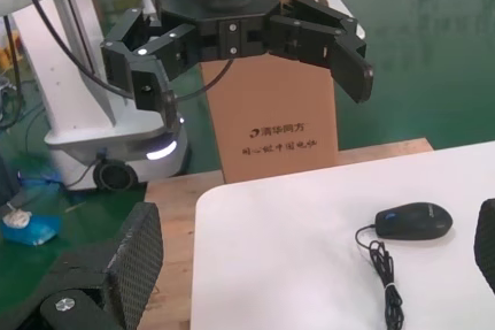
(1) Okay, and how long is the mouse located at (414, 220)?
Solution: around 10.4 centimetres
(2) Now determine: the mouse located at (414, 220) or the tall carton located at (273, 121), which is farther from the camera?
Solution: the tall carton
